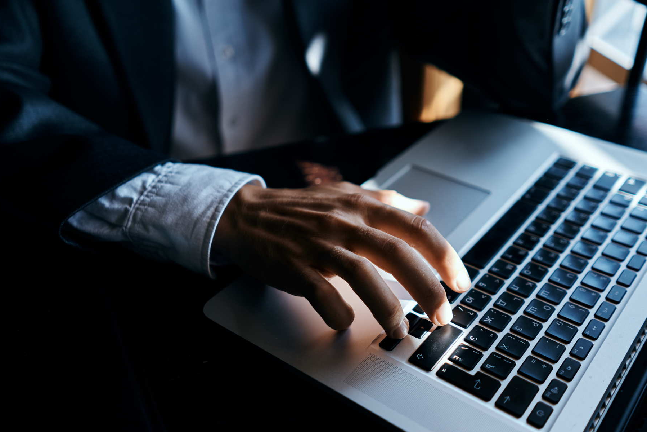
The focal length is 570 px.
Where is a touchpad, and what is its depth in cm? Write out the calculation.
Position in the image: (441, 196)
Opposite edges: (398, 178), (472, 210)
Size in the image = √((472 − 398)² + (210 − 178)²) = 81 px
Actual size ≈ 6.5 cm
Distance from the camera = focal length × actual size ÷ size in the image = 570 × 6.5 ÷ 81 = 45.7 cm
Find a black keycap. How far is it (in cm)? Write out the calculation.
Position in the image: (470, 382)
Opposite edges: (437, 370), (497, 391)
Size in the image = √((497 − 437)² + (391 − 370)²) = 64 px
Actual size ≈ 3.4 cm
Distance from the camera = focal length × actual size ÷ size in the image = 570 × 3.4 ÷ 64 = 30.3 cm
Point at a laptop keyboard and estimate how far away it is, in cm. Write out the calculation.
Position in the image: (546, 289)
Opposite edges: (461, 388), (637, 179)
Size in the image = √((637 − 461)² + (388 − 179)²) = 273 px
Actual size ≈ 17.4 cm
Distance from the camera = focal length × actual size ÷ size in the image = 570 × 17.4 ÷ 273 = 36.3 cm
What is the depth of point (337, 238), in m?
0.374
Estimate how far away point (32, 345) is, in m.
0.337
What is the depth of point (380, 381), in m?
0.317
